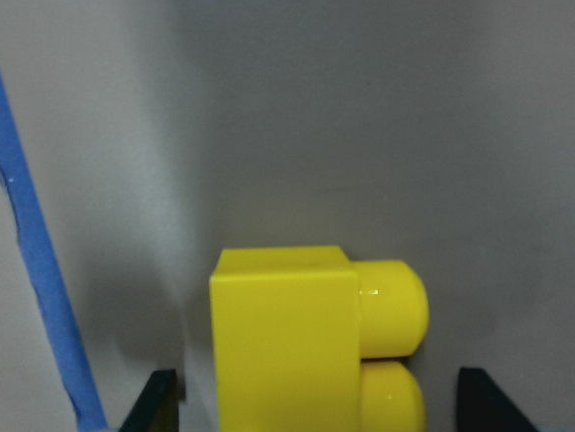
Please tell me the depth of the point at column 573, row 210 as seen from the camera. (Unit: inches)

5.8

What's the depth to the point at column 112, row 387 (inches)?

6.0

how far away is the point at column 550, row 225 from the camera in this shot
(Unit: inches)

5.8

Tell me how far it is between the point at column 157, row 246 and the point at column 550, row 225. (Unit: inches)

4.9

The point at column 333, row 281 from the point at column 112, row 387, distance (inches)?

3.5

